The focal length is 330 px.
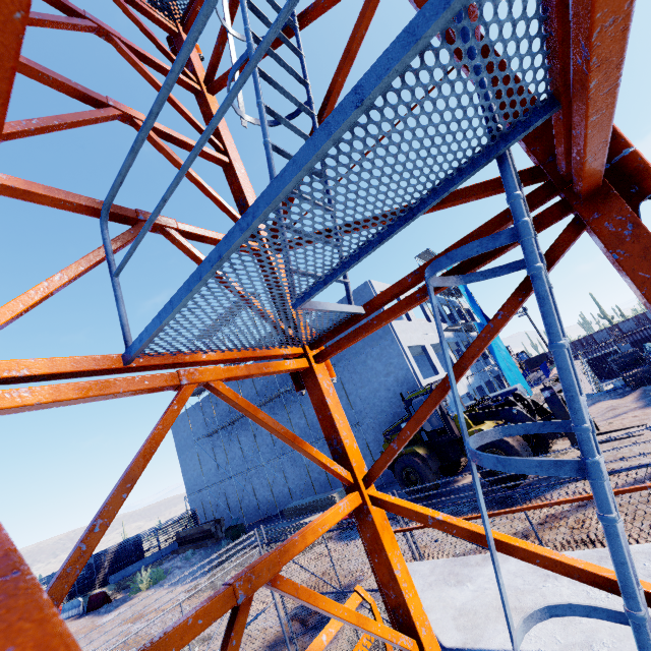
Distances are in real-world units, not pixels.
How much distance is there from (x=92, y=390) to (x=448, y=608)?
340 cm

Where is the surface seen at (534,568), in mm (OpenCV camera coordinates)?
(1895, 2200, 2951)

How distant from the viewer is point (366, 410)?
20.6 metres

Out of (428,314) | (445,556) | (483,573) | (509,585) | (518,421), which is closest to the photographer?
(509,585)

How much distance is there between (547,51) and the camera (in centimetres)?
103

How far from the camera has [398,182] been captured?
4.42ft

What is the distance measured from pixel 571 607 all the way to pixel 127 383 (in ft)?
8.81

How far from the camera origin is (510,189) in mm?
1351

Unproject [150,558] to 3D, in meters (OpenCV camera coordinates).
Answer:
(-14.86, 19.77, 27.56)

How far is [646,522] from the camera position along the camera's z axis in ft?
22.3

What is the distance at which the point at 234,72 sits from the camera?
2520mm

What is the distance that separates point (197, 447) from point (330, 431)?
111ft

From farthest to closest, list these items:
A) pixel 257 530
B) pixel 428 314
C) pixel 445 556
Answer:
pixel 428 314
pixel 257 530
pixel 445 556

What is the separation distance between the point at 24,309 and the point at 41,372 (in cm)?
35

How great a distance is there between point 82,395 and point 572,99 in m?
2.38

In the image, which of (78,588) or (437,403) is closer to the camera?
(437,403)

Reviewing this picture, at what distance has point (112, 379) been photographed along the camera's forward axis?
5.72 ft

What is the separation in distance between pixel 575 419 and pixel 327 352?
1935mm

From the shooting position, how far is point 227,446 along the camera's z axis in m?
29.3

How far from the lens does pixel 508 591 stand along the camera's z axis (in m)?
2.80

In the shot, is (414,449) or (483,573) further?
(414,449)

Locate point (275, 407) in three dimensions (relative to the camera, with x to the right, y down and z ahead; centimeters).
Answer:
(-397, 645, 2564)

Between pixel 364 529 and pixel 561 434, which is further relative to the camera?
pixel 561 434
